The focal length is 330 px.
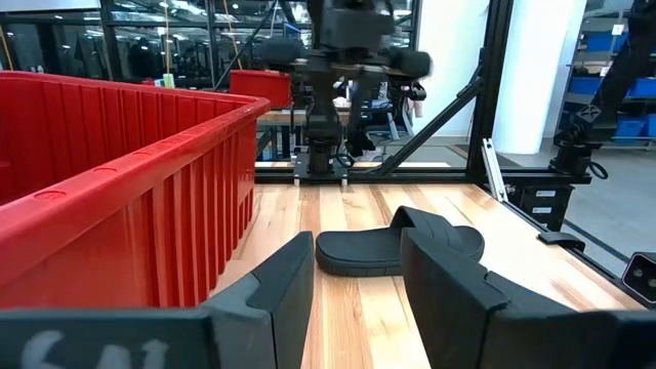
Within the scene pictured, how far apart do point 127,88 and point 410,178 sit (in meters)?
0.61

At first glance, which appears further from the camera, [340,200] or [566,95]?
[566,95]

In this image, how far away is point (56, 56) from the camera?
13.046 feet

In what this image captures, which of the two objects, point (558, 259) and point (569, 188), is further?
point (569, 188)

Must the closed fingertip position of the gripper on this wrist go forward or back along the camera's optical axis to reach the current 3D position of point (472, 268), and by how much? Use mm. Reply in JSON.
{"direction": "back", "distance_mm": 34}

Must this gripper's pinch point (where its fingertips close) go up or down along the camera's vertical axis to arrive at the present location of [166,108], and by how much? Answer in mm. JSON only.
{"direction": "up", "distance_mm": 153}

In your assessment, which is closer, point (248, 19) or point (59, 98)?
point (59, 98)

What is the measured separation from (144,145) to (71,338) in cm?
61.8

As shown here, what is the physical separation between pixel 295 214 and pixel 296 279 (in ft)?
1.81

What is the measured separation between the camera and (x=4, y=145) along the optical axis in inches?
20.96

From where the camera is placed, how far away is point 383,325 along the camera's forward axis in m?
0.35

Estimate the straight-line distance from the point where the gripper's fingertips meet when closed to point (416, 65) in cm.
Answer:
31.9

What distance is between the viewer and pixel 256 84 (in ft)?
7.15

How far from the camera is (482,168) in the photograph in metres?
0.78

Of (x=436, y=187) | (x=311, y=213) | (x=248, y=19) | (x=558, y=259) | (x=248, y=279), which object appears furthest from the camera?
(x=248, y=19)

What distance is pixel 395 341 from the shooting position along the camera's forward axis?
33.2 cm

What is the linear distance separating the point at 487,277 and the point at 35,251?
0.13 m

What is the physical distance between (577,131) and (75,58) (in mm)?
5108

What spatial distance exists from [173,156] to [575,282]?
49.4 centimetres

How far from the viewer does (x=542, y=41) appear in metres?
3.87

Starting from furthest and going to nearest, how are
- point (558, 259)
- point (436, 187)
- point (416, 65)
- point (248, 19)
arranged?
point (248, 19) > point (436, 187) > point (558, 259) > point (416, 65)

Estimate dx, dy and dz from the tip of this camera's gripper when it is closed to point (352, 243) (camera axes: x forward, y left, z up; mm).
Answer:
(354, -20, -58)

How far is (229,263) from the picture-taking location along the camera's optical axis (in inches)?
18.18

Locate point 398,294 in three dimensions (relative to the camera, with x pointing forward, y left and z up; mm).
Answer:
(404, -82, -130)

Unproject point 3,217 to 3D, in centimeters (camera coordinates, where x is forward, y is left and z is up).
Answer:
(10.0, 9.9, -0.9)

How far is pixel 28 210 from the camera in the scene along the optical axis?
10.5 centimetres

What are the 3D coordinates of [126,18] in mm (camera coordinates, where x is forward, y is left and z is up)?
(3918, 2437, 2019)
